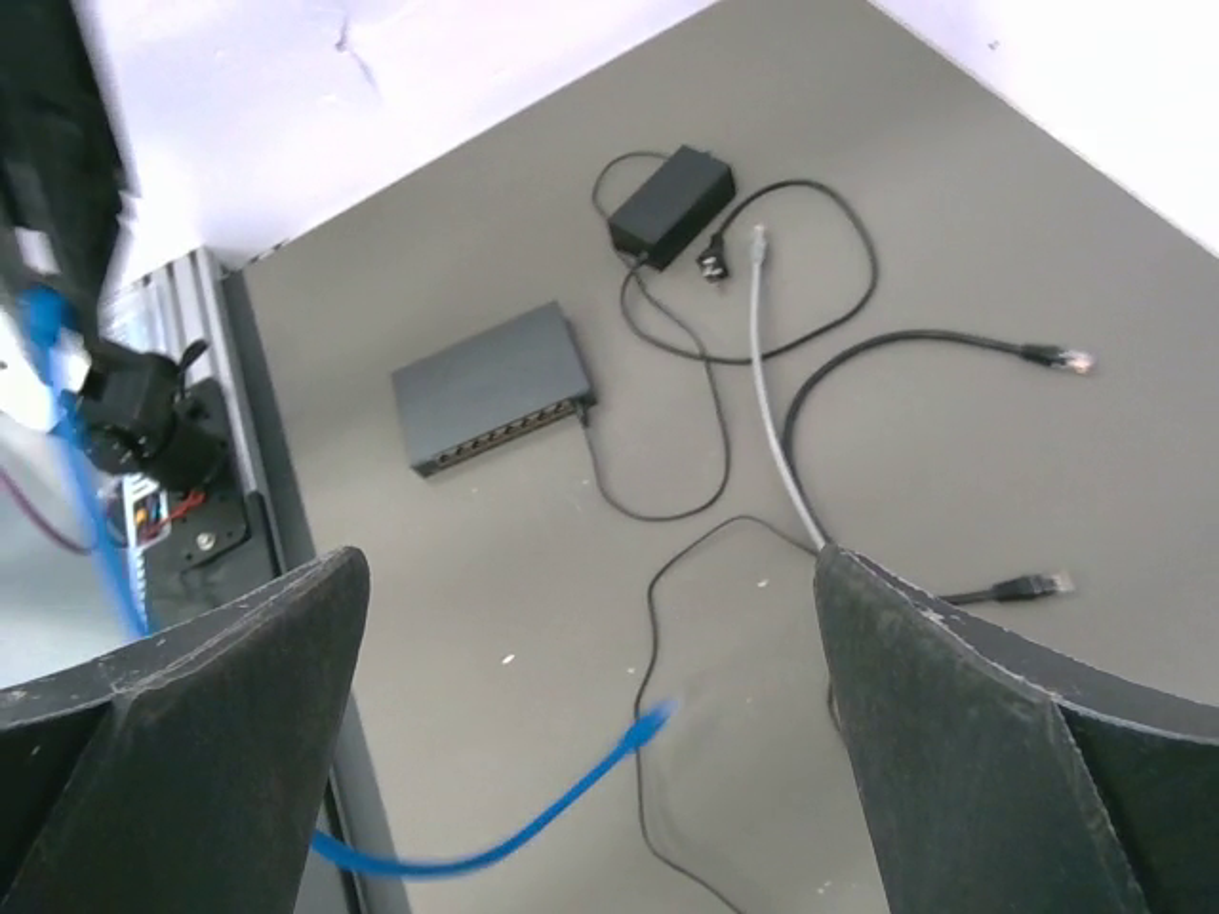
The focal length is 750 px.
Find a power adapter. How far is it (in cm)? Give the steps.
Pixel: (688, 191)
Edge pixels: (627, 254), (717, 161)
Apparent span = √((717 − 627)² + (254 − 161)²) = 129 px
Actual span ≈ 11.1 cm
Depth = focal length × actual span / apparent span = 750 × 11.1 / 129 = 64.5 cm
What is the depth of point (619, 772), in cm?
47.8
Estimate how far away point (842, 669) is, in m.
0.130
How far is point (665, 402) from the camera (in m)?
0.593
